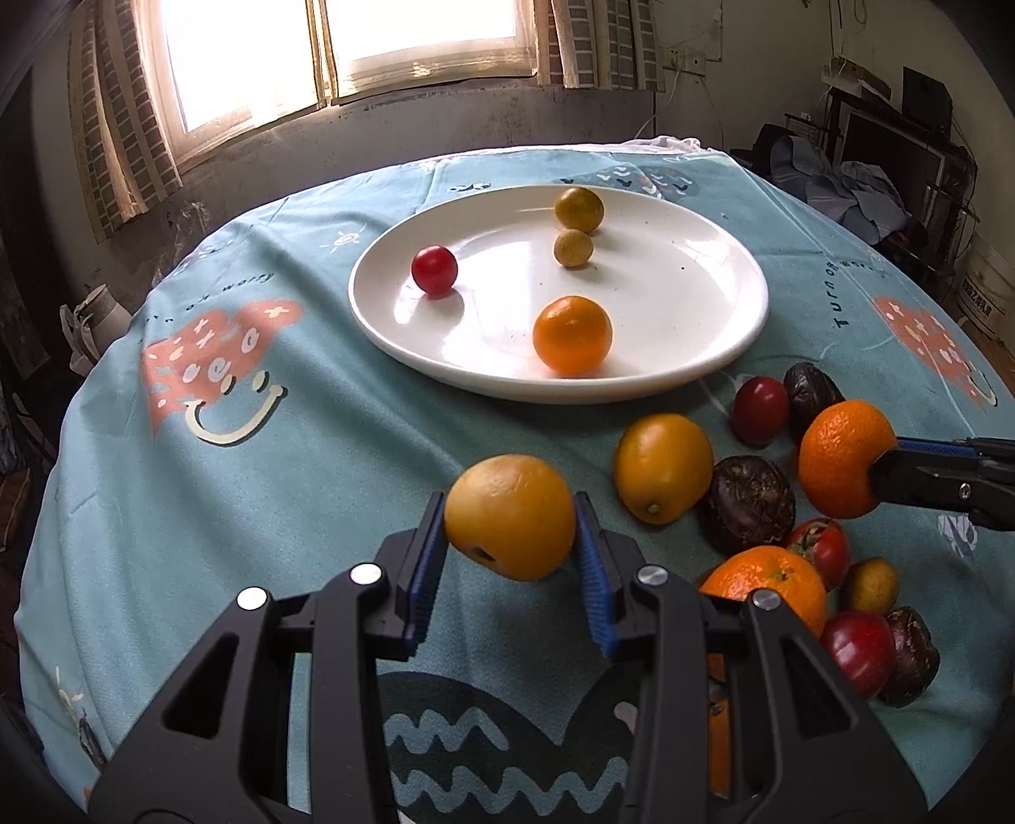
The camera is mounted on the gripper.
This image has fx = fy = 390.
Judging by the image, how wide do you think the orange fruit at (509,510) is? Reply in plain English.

3.7 centimetres, roughly.

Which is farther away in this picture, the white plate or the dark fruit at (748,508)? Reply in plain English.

The white plate is farther.

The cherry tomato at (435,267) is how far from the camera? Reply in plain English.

I'd estimate 22.3 centimetres.

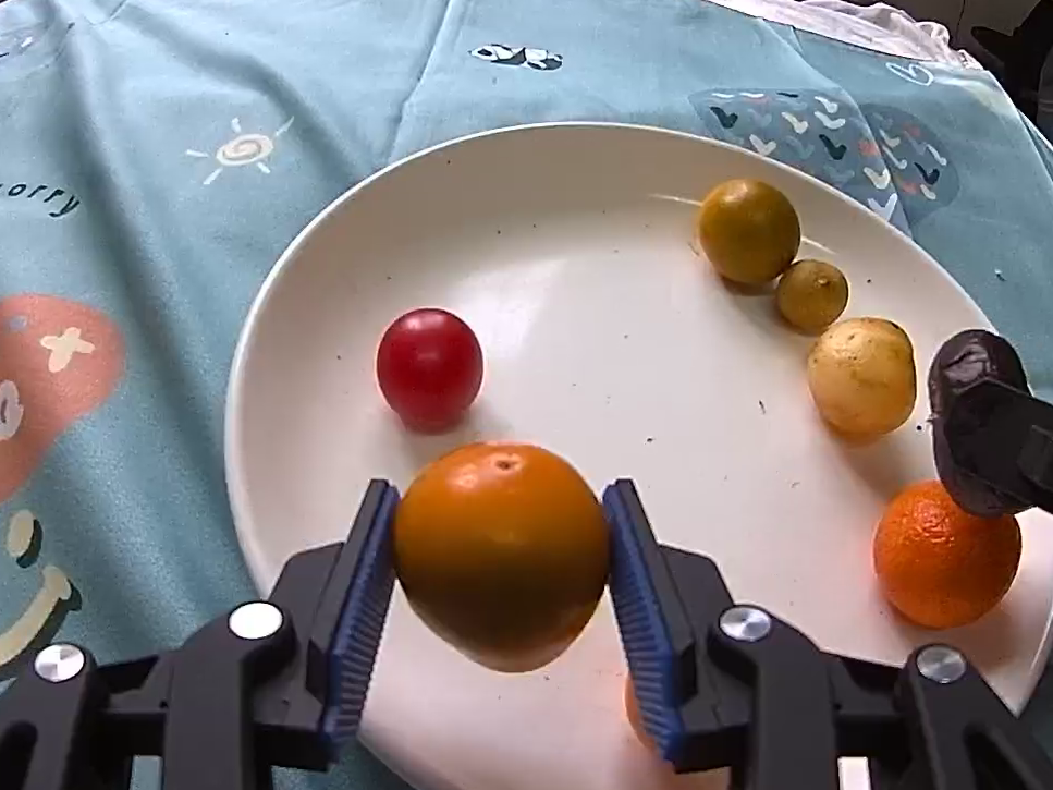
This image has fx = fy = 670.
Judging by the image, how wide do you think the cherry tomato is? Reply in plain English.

2.8 centimetres, roughly.

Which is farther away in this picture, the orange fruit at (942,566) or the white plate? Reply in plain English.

The white plate is farther.

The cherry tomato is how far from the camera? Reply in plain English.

I'd estimate 17.3 centimetres.

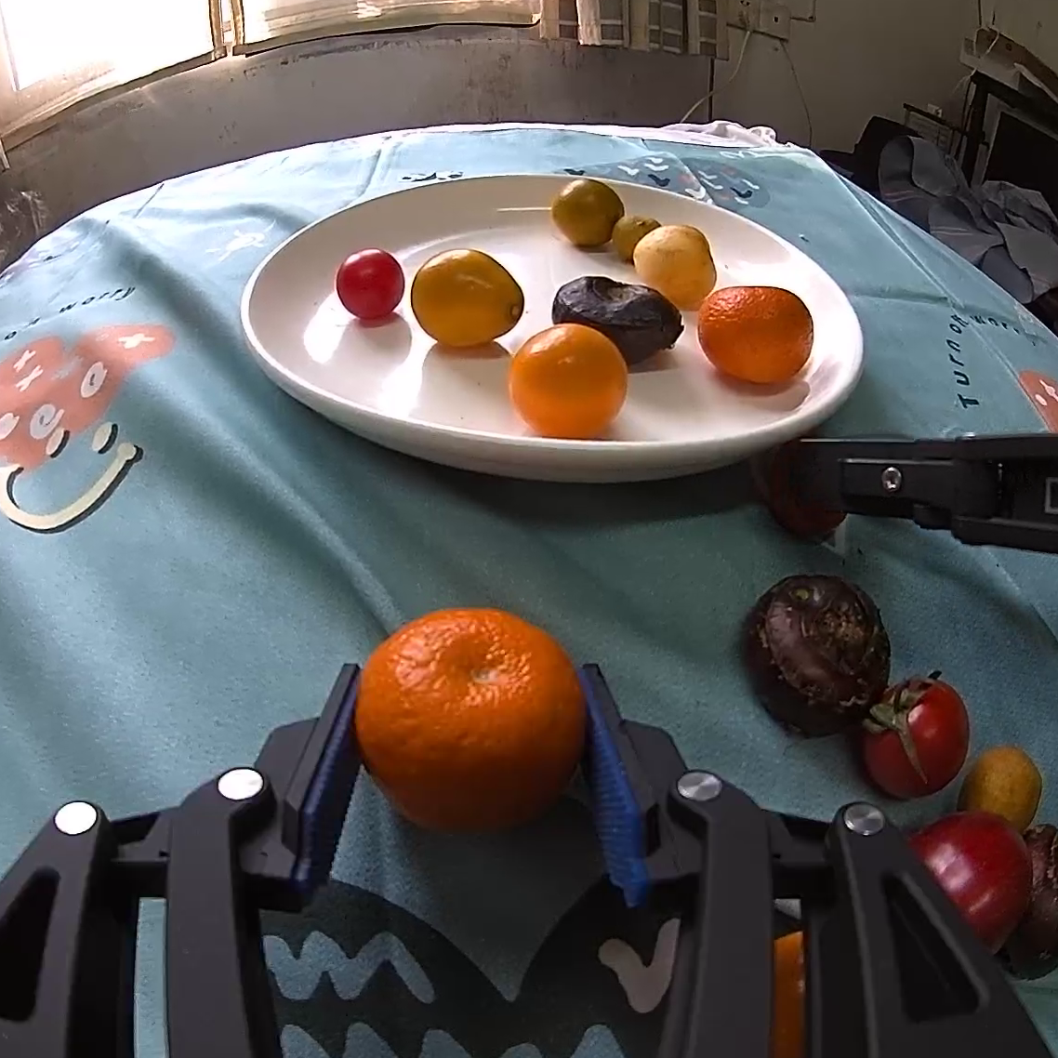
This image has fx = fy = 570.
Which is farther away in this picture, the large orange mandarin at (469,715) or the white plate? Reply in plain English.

The white plate is farther.

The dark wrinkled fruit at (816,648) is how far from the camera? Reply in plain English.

I'd estimate 11.3 centimetres.

